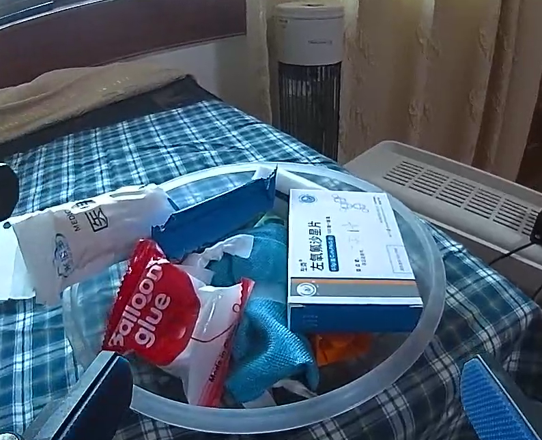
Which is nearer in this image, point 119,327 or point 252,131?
point 119,327

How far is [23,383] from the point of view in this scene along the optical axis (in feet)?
0.674

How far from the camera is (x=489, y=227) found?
514 mm

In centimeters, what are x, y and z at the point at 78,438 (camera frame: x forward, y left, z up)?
(7.5, 4.2, -4.6)

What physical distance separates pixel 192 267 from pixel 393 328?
10.5 cm

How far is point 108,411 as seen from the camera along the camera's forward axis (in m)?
0.089

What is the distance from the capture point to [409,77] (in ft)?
2.915

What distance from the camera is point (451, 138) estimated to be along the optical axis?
1.056 m

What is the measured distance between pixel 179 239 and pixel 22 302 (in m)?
0.148

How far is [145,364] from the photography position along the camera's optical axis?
220mm

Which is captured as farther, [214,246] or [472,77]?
[472,77]

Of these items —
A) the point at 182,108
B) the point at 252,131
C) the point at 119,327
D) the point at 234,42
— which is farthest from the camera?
the point at 234,42

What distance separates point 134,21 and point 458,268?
0.630 metres

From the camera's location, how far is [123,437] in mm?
180

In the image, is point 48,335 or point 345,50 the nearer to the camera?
point 48,335

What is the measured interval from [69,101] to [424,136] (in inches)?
31.68

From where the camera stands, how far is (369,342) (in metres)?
0.214

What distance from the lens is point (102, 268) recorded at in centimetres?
21.8

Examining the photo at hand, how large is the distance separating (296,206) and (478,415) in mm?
171

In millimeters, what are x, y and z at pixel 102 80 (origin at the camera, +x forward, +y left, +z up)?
(610, 270, 223)

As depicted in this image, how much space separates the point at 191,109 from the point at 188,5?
25.6 cm

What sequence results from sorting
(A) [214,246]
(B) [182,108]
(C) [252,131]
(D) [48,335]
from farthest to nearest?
(B) [182,108] > (C) [252,131] > (D) [48,335] > (A) [214,246]

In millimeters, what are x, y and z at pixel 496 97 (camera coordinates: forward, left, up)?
(1043, -639, 358)
